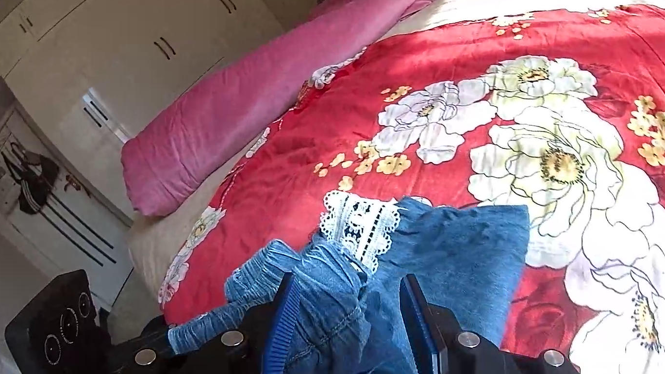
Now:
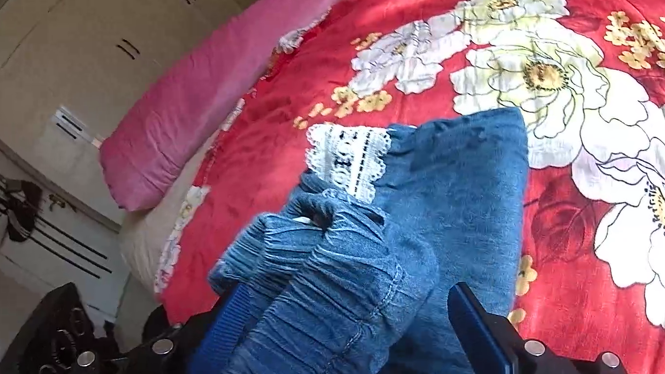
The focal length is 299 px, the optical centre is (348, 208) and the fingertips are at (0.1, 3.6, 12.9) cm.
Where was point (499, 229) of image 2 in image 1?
[482, 326]
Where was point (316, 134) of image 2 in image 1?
[333, 200]
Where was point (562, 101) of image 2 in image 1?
[572, 197]
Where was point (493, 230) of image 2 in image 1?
[476, 326]
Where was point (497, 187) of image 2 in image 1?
[489, 287]
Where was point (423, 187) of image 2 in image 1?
[422, 271]
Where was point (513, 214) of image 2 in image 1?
[498, 314]
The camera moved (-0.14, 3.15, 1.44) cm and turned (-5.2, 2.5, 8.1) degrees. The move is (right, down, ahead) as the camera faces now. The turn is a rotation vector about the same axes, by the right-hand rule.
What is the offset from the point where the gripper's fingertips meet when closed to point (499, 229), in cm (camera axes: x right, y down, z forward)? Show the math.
Same point in image 1: (482, 326)
Lens distortion: too large to triangulate
Depth by eye ≈ 14.1 cm
Right of the camera ≈ 7.8 cm
Down from the camera ≈ 1.1 cm
Offset = (right, down, depth) − fingertips = (7.8, 1.1, 14.1) − (0.1, 3.6, 12.9) = (7.7, -2.5, 1.2) cm
Would closing now pinch that exact spot? no
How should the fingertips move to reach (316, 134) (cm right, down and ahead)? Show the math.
Same point in image 1: (333, 200)
Lens distortion: small
Corrected for the turn = (333, 200) rotated by (5.2, -2.5, -8.1) degrees = (317, 176)
Shift in y = 176 − 134 = 42 px
Pixels from centre = 176 − 208 = -32 px
Depth = (focal length × move down − pixels from centre × move ahead) / shift = (299 × 3.15 − (-32) × 1.44) / 42 = (941.85 − (-46.08)) / 42 = 987.93 / 42 = 23.5 cm
Right of the camera ≈ -2.6 cm
Down from the camera ≈ -6.0 cm
Offset = (right, down, depth) − fingertips = (-2.6, -6.0, 23.5) − (0.1, 3.6, 12.9) = (-2.7, -9.6, 10.6) cm
Would closing now pinch that exact spot? no
